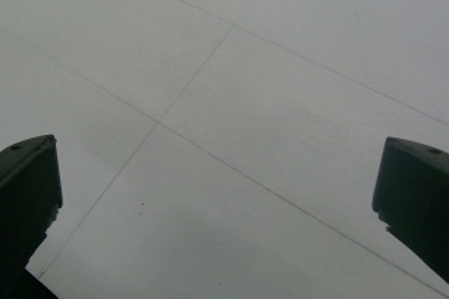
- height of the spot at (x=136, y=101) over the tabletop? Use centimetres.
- ~0cm
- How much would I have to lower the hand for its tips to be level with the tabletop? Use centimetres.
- ~8cm
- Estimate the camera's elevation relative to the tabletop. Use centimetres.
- ~18cm
